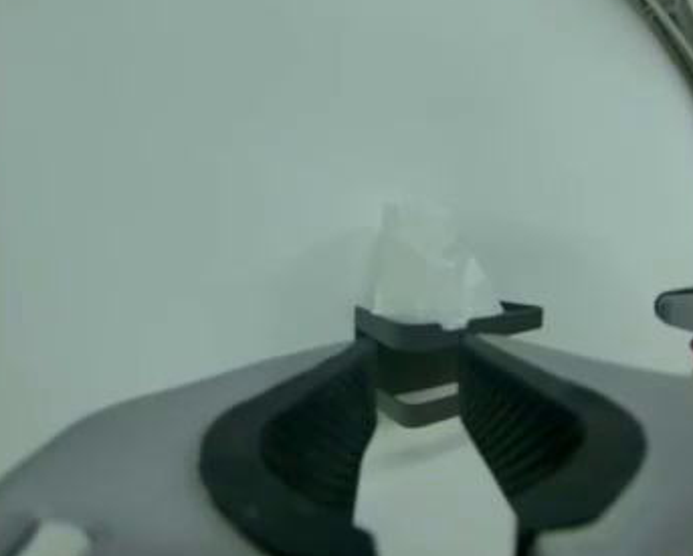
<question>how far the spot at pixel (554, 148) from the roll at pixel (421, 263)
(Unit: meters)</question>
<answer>roughly 0.417 m</answer>
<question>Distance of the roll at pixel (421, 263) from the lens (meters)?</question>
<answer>Maybe 0.246 m.</answer>
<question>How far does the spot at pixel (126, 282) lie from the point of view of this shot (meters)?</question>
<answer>About 0.251 m.</answer>
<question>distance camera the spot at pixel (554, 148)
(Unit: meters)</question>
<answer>0.430 m, roughly.</answer>
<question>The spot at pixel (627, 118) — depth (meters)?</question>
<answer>It's about 0.553 m away.</answer>
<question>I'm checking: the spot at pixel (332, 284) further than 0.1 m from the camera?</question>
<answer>yes</answer>
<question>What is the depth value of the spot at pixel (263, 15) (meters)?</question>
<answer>Maybe 0.253 m.</answer>
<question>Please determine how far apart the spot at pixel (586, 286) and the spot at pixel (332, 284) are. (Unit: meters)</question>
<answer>Roughly 0.492 m in a straight line.</answer>
